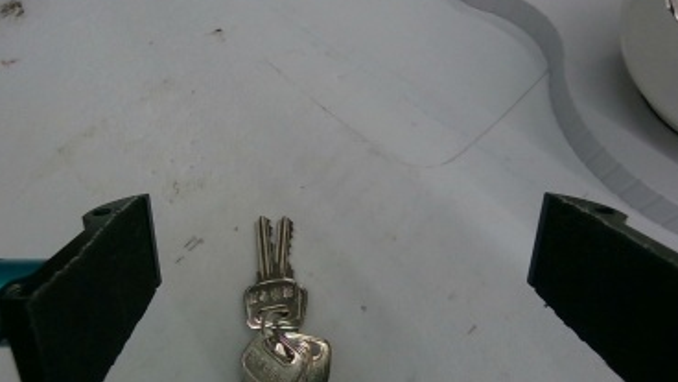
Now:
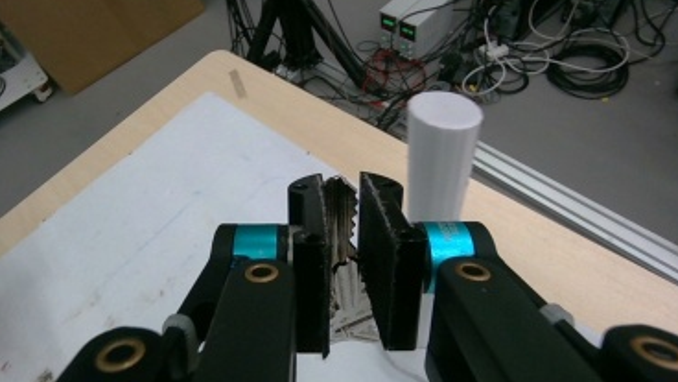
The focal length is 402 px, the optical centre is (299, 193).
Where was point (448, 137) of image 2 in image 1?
moved
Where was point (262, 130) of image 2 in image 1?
out of view
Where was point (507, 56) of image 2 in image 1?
out of view
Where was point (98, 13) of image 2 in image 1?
out of view
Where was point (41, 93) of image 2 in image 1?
out of view
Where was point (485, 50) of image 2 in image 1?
out of view
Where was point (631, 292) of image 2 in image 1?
out of view
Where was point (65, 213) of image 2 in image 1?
out of view
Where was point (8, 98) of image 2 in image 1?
out of view
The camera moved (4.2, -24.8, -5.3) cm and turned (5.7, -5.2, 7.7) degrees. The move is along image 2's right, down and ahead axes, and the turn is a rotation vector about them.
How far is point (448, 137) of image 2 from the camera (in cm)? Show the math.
In image 1: it moved, so can't triangulate
Estimated depth ≈ 11.2 cm
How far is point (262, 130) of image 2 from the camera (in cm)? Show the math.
In image 1: out of view, so can't triangulate
Estimated depth ≈ 48.6 cm
